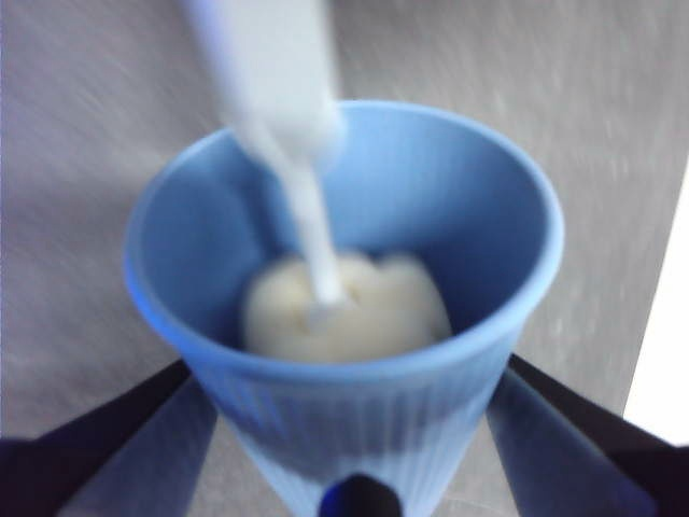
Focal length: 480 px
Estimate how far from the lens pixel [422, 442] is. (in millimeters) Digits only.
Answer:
78
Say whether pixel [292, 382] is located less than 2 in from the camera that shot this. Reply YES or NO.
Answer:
NO.
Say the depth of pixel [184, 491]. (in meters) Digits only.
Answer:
0.103
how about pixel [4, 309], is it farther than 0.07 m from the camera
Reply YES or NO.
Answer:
YES.
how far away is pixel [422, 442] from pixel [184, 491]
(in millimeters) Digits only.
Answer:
57
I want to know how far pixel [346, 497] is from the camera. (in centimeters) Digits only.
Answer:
7.8
